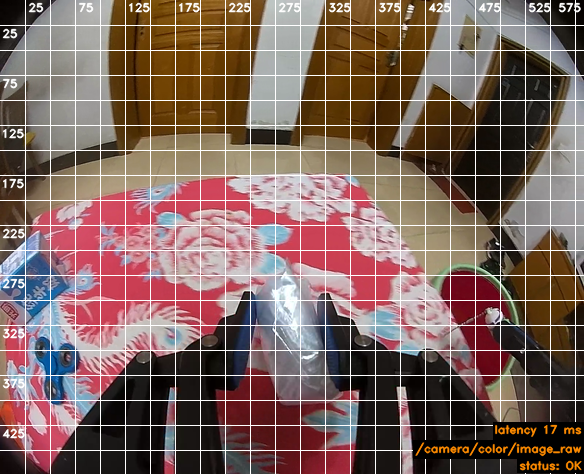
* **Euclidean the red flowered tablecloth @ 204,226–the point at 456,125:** 265.6 cm
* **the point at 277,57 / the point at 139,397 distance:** 159.5 cm
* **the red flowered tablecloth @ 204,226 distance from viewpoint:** 24.6 cm
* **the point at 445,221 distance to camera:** 141.3 cm
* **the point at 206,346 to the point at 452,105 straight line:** 256.1 cm
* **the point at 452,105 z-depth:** 146.5 cm
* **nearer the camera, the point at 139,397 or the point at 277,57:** the point at 139,397
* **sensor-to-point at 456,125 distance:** 166.2 cm
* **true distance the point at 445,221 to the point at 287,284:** 177.8 cm
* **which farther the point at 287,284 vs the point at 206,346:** the point at 287,284
